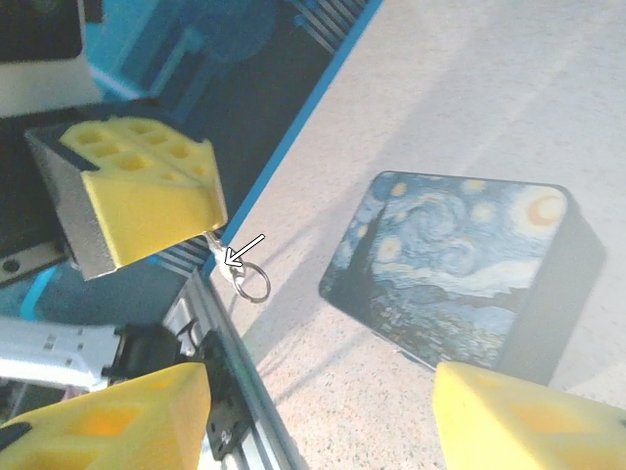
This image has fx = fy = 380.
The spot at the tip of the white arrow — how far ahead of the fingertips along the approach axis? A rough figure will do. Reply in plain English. The forward distance from the fingertips along the tool axis to the spot at the tip of the white arrow is 5 centimeters.
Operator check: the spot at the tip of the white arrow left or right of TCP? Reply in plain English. Horizontally, the spot at the tip of the white arrow is offset from the gripper to the left.
